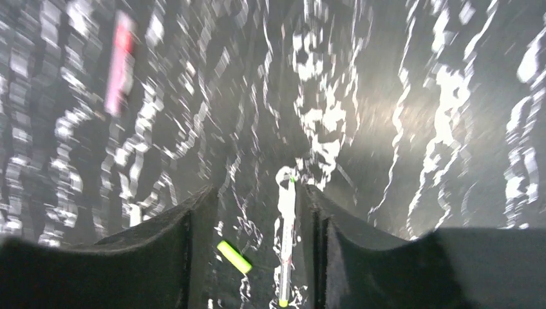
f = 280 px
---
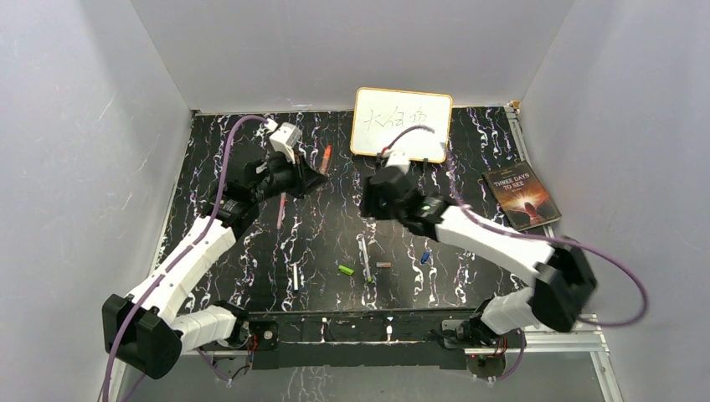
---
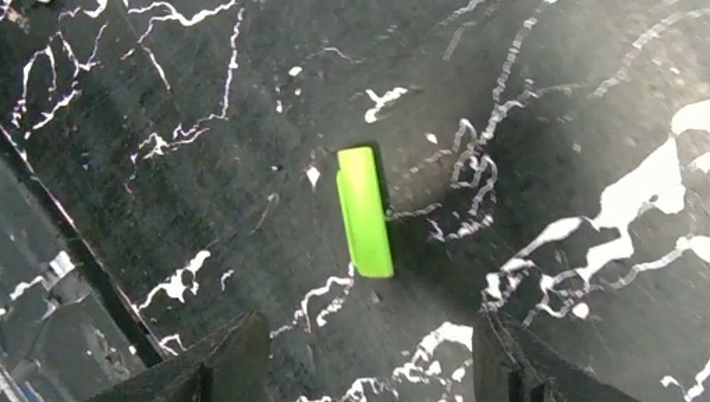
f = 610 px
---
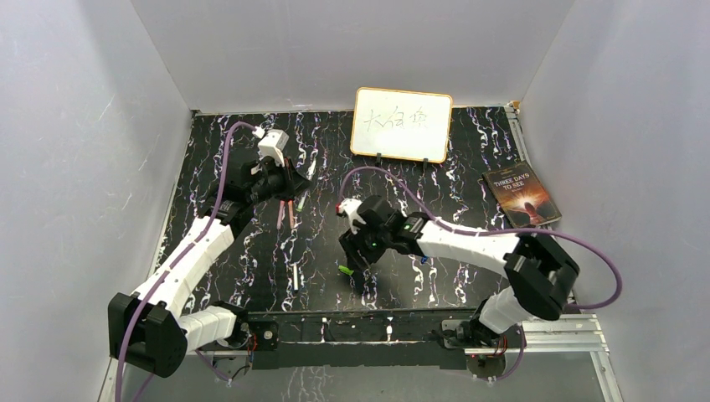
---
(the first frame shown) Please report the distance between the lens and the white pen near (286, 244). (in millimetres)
291

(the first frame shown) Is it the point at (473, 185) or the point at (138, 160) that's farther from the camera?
point at (138, 160)

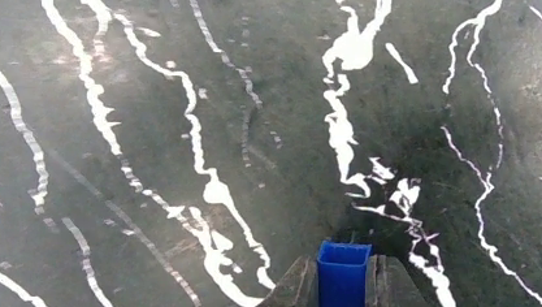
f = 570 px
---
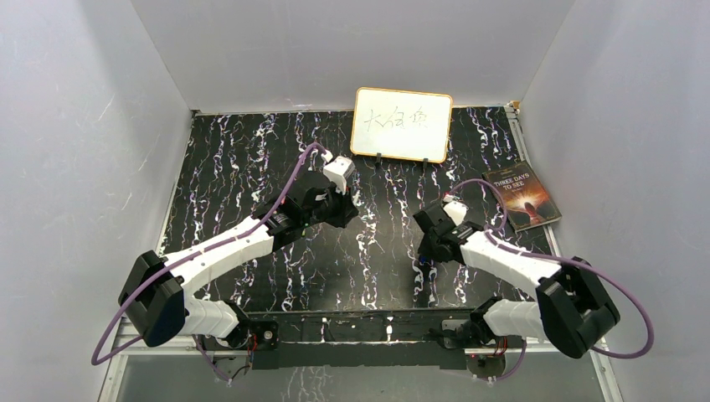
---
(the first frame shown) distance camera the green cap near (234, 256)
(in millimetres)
303

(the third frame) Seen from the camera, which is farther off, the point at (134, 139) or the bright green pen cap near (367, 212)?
point at (134, 139)

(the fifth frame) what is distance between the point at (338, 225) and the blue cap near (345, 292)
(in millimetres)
22

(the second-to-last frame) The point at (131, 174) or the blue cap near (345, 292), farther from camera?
point at (131, 174)

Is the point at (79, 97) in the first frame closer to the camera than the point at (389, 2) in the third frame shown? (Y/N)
N

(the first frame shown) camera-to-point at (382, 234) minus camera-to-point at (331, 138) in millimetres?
-190

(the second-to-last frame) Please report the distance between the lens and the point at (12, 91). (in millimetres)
174

